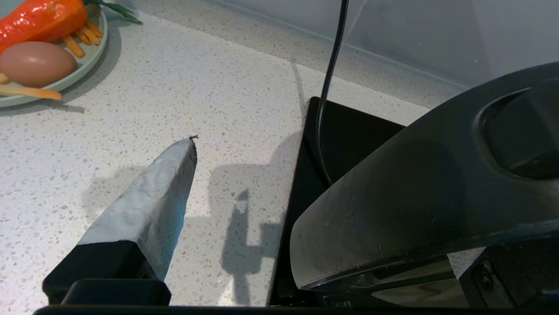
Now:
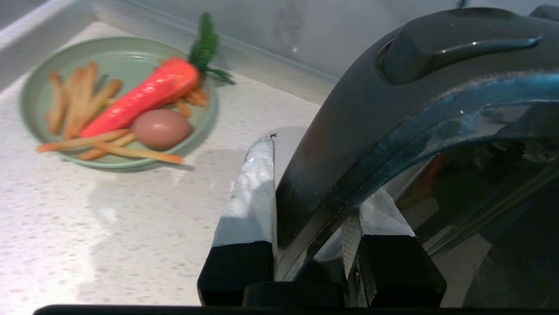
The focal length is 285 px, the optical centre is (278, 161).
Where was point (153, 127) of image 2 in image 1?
[25, 60]
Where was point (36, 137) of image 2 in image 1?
out of view
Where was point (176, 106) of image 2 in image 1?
[65, 45]
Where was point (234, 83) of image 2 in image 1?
[140, 22]
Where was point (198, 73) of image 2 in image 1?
[88, 6]
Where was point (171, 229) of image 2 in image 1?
[53, 172]
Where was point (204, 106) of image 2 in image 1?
[99, 45]
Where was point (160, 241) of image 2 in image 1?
[39, 184]
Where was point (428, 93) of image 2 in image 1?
on the gripper
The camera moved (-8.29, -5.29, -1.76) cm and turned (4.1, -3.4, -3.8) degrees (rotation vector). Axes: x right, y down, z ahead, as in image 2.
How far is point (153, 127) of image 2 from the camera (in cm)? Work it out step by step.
In image 1: (25, 60)
Lens distortion: small
Without the rotation = (25, 60) rotated by (-4.1, 3.4, 3.8) degrees = (65, 72)
Parallax in x = 65 - 153 = -88 px
Pixels from centre = 65 - 278 = -213 px
Depth = (focal length · move right - pixels from centre · move ahead) / parallax = (285 · (-8.29) - (-213) · (-1.76)) / (-88) = (-2362.65 - 374.88) / (-88) = -2737.53 / (-88) = 31.1 cm
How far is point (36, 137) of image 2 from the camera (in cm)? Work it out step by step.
In image 1: out of view, so can't triangulate
Estimated depth ≈ 27.8 cm
